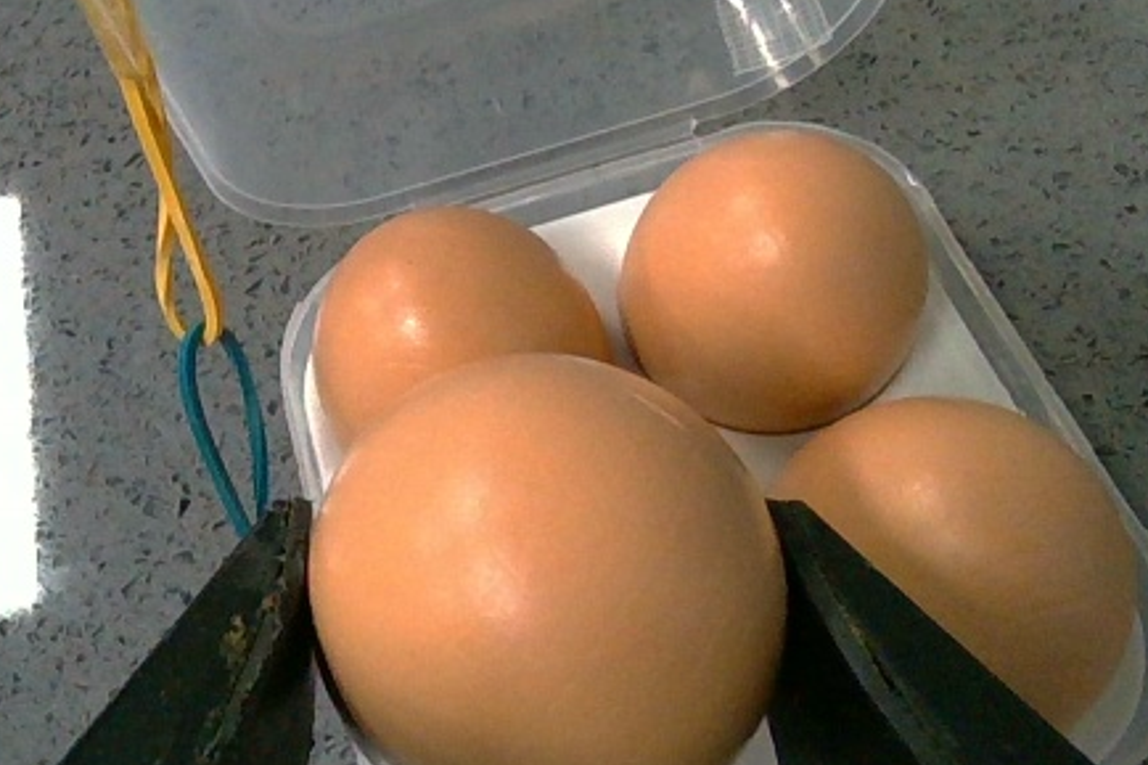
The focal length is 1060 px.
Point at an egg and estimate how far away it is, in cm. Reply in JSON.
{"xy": [546, 578], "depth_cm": 8.0}
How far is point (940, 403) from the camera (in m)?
0.121
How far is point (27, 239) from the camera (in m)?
0.230
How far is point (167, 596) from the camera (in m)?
0.182
